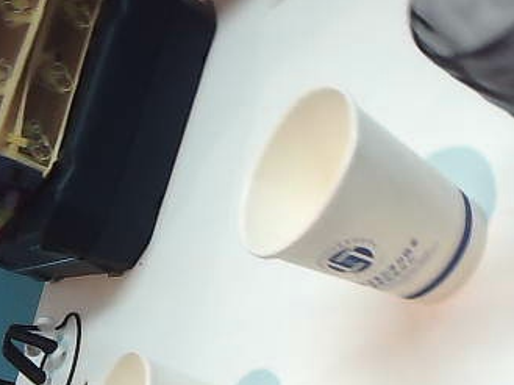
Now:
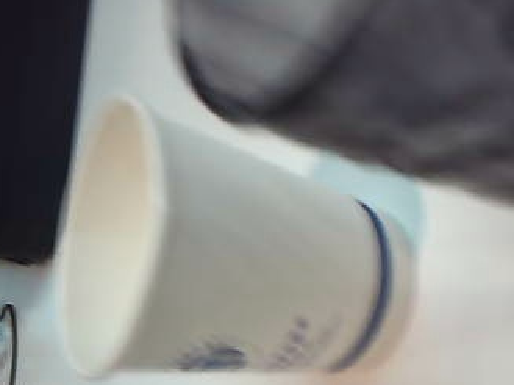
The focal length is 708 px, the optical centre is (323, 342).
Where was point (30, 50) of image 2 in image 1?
[149, 99]
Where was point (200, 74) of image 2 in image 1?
[426, 40]
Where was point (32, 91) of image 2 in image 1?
[145, 131]
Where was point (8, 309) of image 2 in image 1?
[72, 316]
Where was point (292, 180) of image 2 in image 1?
[416, 155]
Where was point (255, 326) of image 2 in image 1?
[387, 236]
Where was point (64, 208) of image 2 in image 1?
[153, 228]
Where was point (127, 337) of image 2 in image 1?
[317, 218]
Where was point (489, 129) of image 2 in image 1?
out of view
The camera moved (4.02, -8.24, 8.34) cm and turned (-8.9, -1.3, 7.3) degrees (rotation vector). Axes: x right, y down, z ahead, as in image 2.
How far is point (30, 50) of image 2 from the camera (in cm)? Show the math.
Same point in image 1: (149, 99)
Lens distortion: small
Corrected for the turn = (149, 99) rotated by (8.9, 1.3, -7.3) degrees = (117, -4)
Disparity in x = 117 - 30 = 87 px
Pixels from centre = 117 - 323 = -206 px
Depth = (focal length × move right - pixels from centre × move ahead) / disparity = (708 × 4.02 - (-206) × 8.34) / 87 = (2846.16 - (-1718.04)) / 87 = 4564.2 / 87 = 52.5 cm
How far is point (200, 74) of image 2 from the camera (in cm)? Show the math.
Same point in image 1: (426, 40)
Lens distortion: small
Corrected for the turn = (426, 40) rotated by (8.9, 1.3, -7.3) degrees = (402, -115)
Disparity in x = 402 - 200 = 202 px
Pixels from centre = 402 - 323 = 79 px
Depth = (focal length × move right - pixels from centre × move ahead) / disparity = (708 × 4.02 - 79 × 8.34) / 202 = (2846.16 - 658.86) / 202 = 2187.3 / 202 = 10.8 cm
